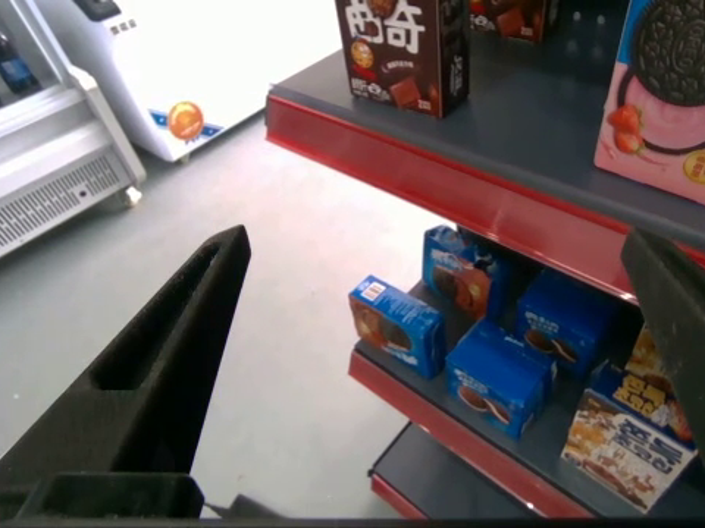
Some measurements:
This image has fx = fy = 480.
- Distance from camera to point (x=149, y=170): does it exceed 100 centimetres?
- yes
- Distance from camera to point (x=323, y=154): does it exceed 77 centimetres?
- no
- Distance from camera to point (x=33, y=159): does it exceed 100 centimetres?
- yes
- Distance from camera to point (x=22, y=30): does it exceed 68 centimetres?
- yes
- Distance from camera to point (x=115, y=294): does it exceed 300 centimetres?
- no
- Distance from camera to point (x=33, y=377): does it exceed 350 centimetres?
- no
